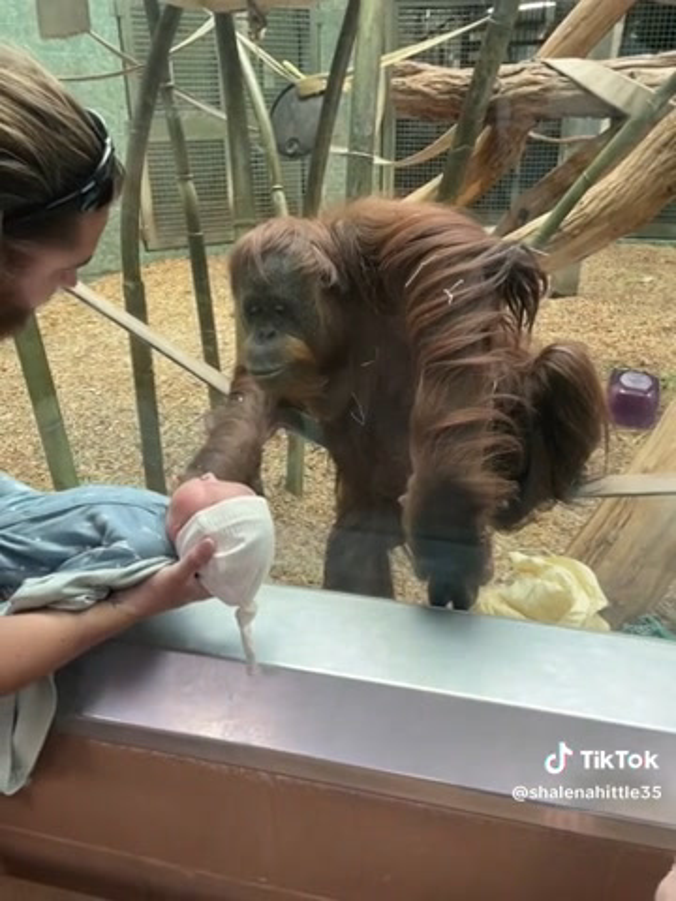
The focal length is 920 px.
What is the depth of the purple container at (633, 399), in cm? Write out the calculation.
Opposite edges: (633, 369), (633, 430)
Real size ≈ 12.0 cm
Size in pixels = 430 - 369 = 61 px
Depth = focal length * real size / size in pixels = 920 * 12.0 / 61 = 181.0 cm
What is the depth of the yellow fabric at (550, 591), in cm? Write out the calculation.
Opposite edges: (475, 604), (609, 625)
Real size ≈ 17.0 cm
Size in pixels = sqrt((609 - 475)^2 + (625 - 604)^2) = 136 px
Depth = focal length * real size / size in pixels = 920 * 17.0 / 136 = 115.0 cm
